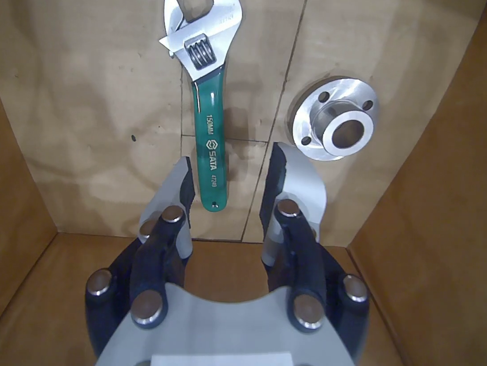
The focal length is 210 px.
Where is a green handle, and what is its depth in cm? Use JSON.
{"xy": [207, 89], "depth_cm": 12.5}
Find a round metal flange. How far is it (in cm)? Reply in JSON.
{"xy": [334, 121], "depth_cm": 12.3}
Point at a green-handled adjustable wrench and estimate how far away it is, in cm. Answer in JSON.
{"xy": [199, 43], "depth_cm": 11.2}
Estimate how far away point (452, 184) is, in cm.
13.0
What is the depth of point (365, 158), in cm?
16.6
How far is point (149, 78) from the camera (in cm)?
12.8
